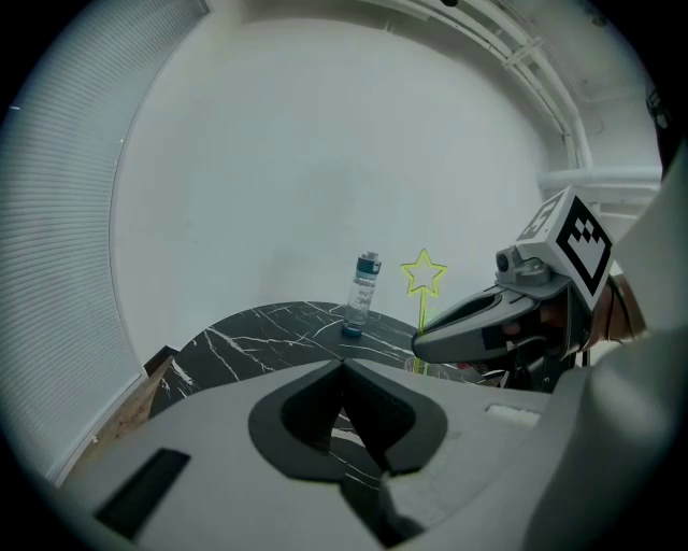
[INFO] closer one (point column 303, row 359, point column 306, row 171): Point column 303, row 359.
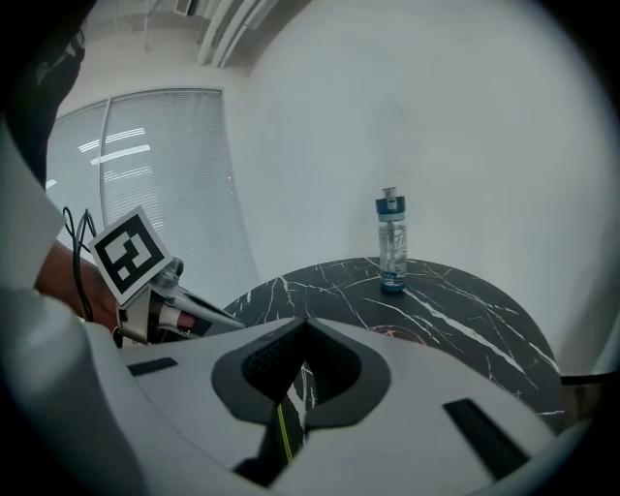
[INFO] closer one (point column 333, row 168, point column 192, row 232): Point column 333, row 168.
